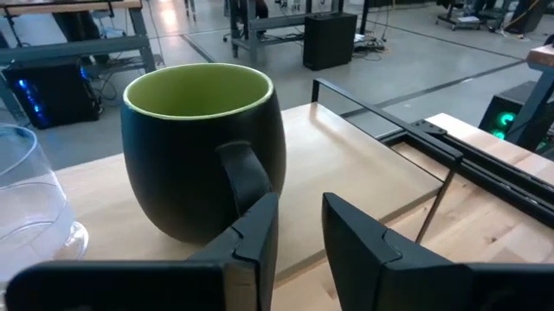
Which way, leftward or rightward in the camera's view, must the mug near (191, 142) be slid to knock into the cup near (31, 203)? leftward
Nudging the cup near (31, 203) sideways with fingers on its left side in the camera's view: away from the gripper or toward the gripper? toward the gripper
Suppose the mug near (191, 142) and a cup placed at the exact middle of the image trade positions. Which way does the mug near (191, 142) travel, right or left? right
